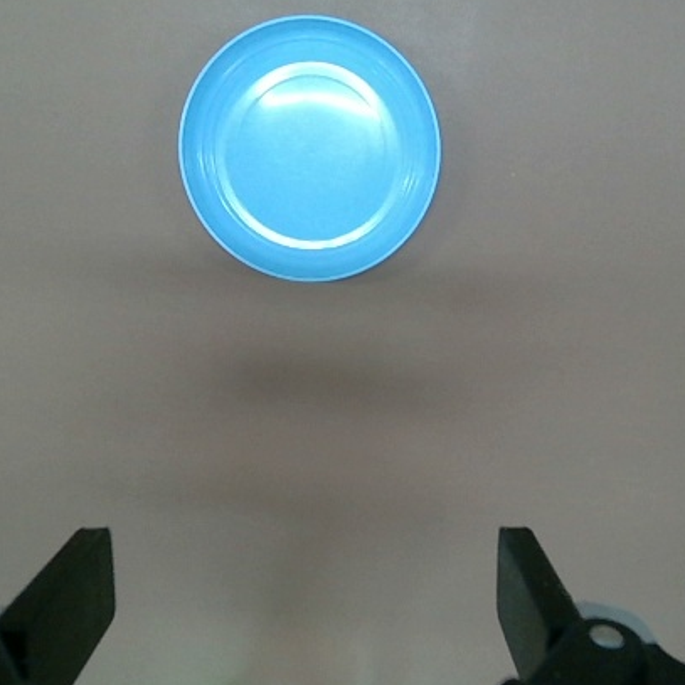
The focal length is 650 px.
- How far forward until the jaws are level with the blue plate at (310,148) in mm?
= 361
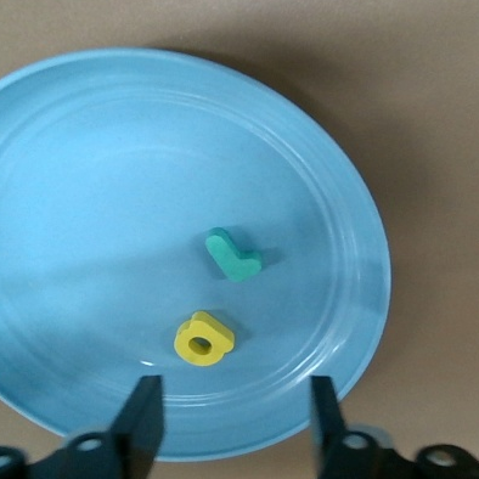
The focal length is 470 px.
- How far forward until the jaws are level with the blue plate at (31,240) in mm?
= 50
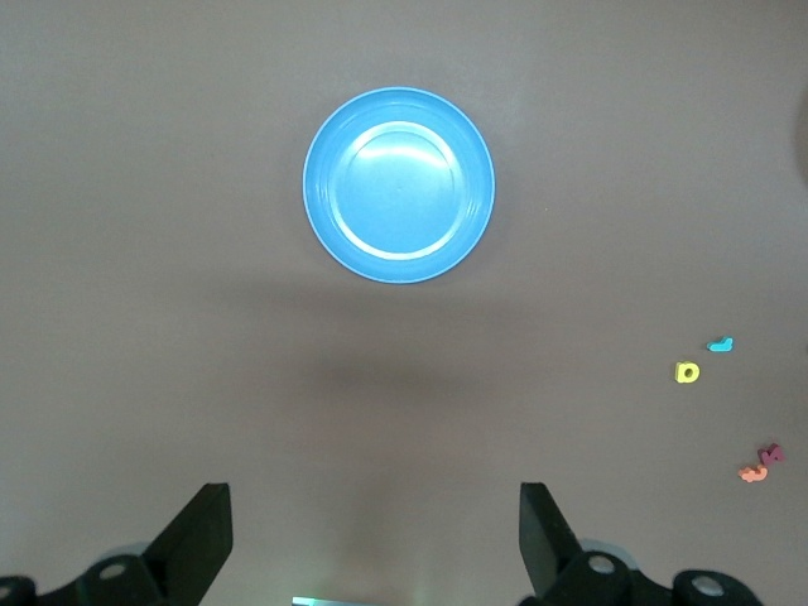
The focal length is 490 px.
- How far forward until the jaws are level with the blue plate at (400,184) in mm?
= 373
